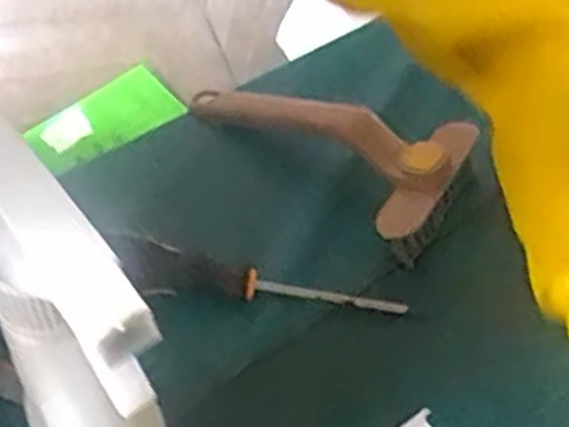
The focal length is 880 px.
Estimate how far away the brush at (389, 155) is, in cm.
54.3
